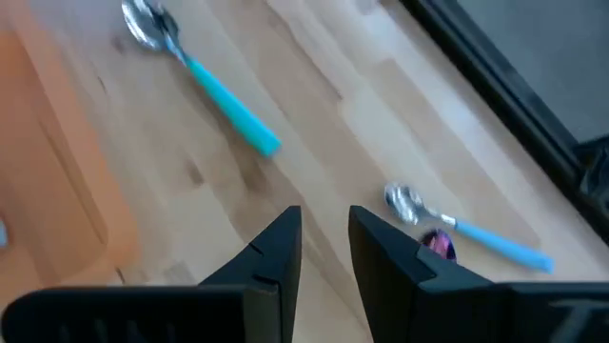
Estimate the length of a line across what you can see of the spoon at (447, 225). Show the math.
Actual size ≈ 14.6 cm
Edge pixels: (385, 194), (536, 269)
Apparent size = √((536 − 385)² + (269 − 194)²) = 169 px
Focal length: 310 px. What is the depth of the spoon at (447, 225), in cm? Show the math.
Depth = focal length × actual size / apparent size = 310 × 14.6 / 169 = 26.8 cm
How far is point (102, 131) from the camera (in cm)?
25.6
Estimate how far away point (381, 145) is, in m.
0.29
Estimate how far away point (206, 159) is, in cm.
26.1
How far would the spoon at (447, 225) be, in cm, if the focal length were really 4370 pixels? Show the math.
Depth = focal length × actual size / apparent size = 4370 × 14.6 / 169 = 377.5 cm
